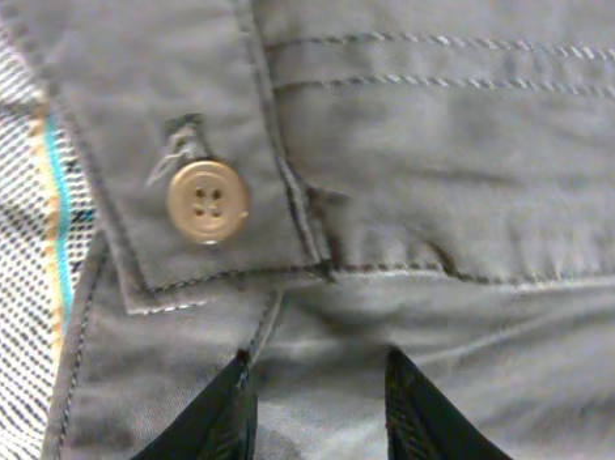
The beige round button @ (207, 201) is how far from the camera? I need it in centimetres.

roughly 9.2 centimetres

